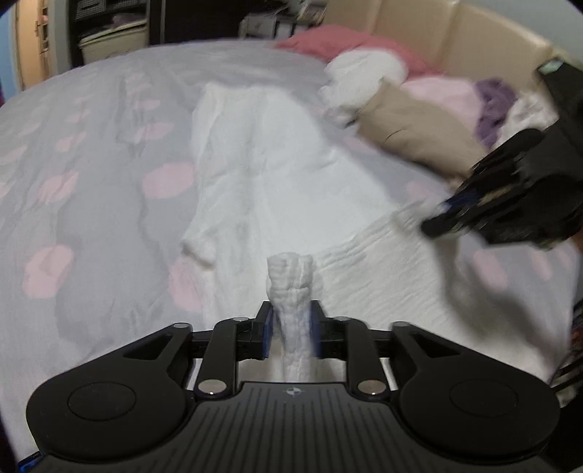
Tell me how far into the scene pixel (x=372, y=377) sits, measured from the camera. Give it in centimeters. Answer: Pixel (x=372, y=377) sits about 6.2 cm away.
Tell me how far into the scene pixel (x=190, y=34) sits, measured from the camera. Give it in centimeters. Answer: Pixel (x=190, y=34) sits about 164.6 cm away.
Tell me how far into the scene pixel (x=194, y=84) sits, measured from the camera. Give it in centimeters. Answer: Pixel (x=194, y=84) sits about 55.0 cm away.
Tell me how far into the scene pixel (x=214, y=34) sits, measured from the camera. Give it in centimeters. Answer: Pixel (x=214, y=34) sits about 173.6 cm away.
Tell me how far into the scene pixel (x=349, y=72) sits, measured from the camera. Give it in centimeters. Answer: Pixel (x=349, y=72) sits about 52.2 cm away.
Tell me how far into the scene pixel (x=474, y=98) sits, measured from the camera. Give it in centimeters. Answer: Pixel (x=474, y=98) sits about 49.5 cm away.
